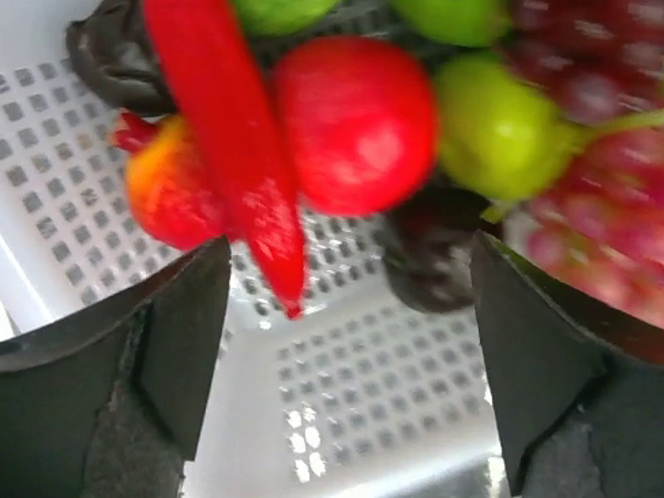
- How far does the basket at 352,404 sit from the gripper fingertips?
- 5.5 inches
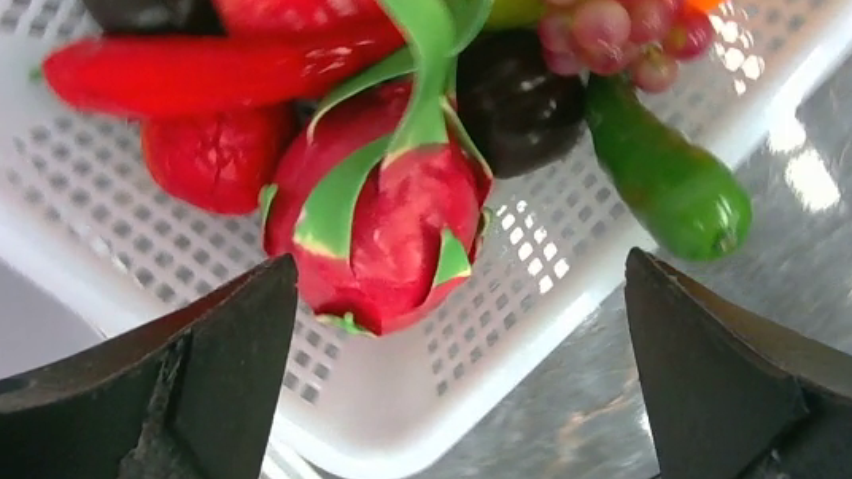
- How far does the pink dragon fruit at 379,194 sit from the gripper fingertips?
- 3.3 inches
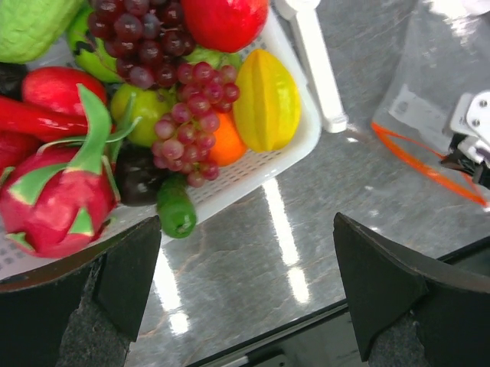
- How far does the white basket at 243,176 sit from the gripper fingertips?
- 6.0 inches
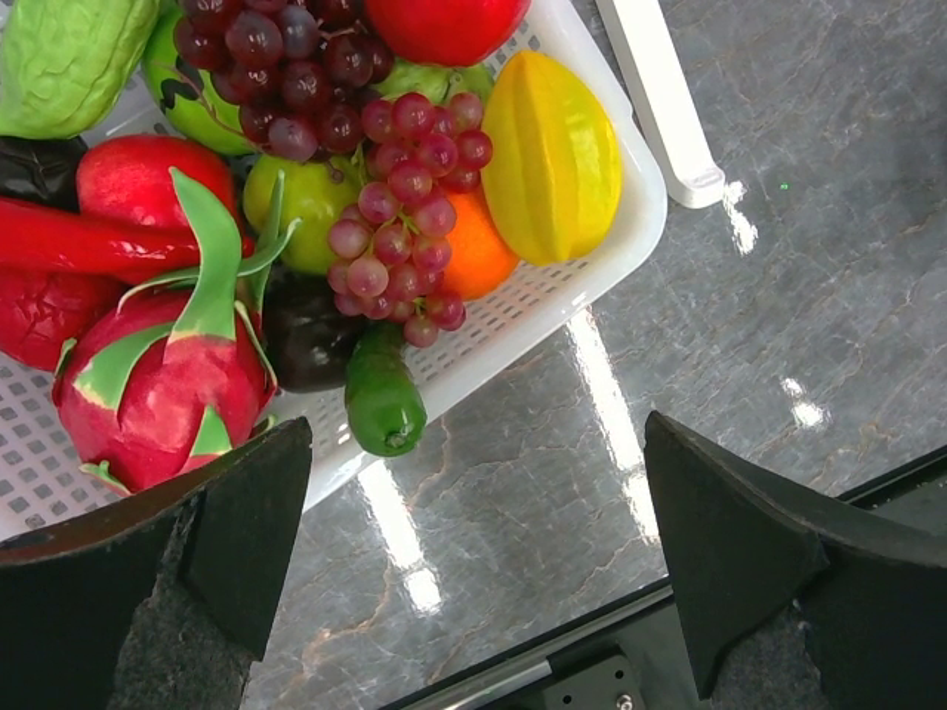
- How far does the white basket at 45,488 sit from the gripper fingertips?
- 9.8 inches
